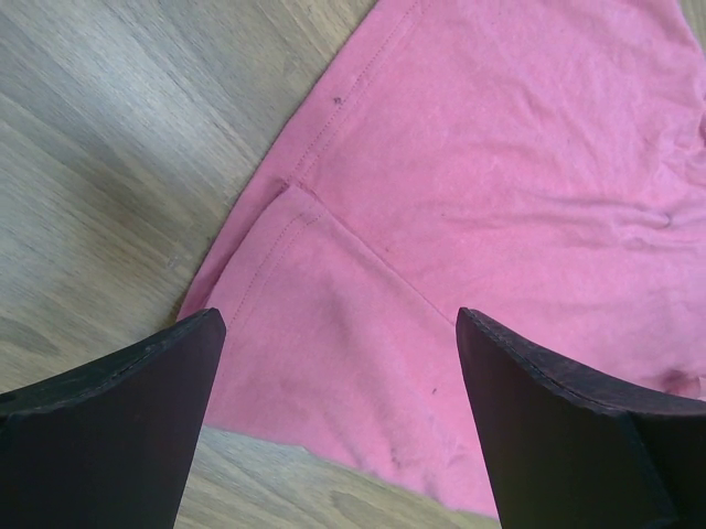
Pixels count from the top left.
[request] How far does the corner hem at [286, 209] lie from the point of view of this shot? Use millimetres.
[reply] 205 millimetres
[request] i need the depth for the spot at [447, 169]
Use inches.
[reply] 9.6 inches
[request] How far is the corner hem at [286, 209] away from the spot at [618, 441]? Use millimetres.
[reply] 169 millimetres
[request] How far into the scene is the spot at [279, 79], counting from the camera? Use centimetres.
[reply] 19.1 centimetres
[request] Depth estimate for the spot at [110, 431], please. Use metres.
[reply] 0.084 metres
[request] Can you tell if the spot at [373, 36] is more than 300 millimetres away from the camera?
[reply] no
